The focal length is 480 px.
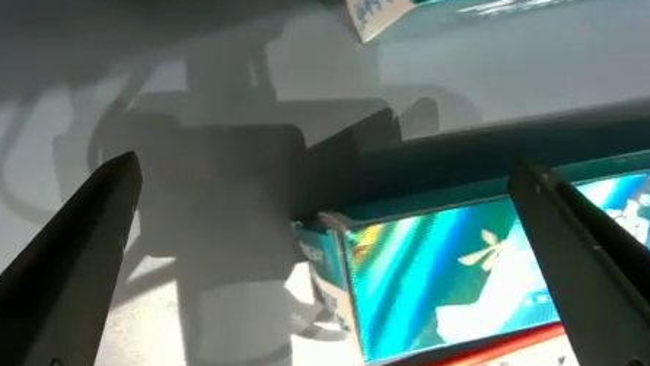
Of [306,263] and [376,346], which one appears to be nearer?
[376,346]

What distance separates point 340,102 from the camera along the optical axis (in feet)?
0.569

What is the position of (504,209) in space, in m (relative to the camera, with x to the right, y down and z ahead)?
(0.050, 0.007, 0.136)

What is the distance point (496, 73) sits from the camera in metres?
0.182

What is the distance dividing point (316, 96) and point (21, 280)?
0.377ft

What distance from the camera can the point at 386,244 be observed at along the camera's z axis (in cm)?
13.2

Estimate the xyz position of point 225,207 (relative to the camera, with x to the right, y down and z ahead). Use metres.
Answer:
(-0.036, 0.009, 0.170)

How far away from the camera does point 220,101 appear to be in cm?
16.6

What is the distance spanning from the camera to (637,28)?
186 mm

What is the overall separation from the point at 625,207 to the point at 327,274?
0.290 ft

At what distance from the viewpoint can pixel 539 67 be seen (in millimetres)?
184

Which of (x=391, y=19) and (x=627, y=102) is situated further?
(x=627, y=102)

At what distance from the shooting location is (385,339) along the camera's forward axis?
5.34 inches

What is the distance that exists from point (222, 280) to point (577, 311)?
114mm

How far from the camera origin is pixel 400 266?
0.437 ft

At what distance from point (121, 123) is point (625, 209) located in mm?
159

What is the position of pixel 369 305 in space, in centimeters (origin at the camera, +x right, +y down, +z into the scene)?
(1.2, 3.4, 13.3)

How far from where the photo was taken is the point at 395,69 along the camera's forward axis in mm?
175

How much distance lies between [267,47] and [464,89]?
74 mm

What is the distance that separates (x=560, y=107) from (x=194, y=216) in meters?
0.143
